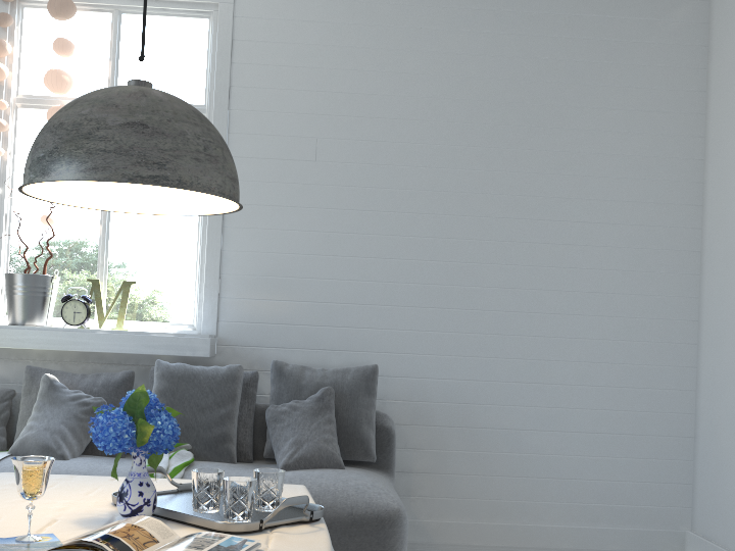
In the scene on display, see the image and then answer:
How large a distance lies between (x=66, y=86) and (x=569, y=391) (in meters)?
3.63

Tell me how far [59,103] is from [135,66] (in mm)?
526

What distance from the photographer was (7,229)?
5.65 metres

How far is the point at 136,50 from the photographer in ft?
19.0

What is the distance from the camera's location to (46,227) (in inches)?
224

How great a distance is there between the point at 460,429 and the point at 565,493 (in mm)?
774

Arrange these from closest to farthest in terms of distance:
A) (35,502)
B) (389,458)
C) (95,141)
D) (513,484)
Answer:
(95,141), (35,502), (389,458), (513,484)

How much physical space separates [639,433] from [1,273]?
4.13m

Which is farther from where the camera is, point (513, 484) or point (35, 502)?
point (513, 484)

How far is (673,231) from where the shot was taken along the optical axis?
582 centimetres

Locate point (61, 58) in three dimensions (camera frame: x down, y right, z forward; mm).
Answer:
(-1370, -1934, 5762)

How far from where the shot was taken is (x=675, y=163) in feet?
19.2

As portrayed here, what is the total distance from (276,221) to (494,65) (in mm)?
1713

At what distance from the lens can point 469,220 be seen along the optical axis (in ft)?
18.9

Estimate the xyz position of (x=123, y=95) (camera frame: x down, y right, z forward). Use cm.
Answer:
(-46, -63, 234)

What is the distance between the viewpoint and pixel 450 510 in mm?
5623

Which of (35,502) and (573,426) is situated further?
(573,426)

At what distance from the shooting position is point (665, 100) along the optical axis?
5878 millimetres

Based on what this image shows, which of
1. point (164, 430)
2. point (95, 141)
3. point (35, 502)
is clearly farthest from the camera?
point (35, 502)

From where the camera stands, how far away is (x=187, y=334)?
534cm

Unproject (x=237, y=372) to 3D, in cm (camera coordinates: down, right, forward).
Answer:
(55, -73, 508)

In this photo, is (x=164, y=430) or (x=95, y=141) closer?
(x=95, y=141)

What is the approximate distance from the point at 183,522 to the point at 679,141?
452 centimetres
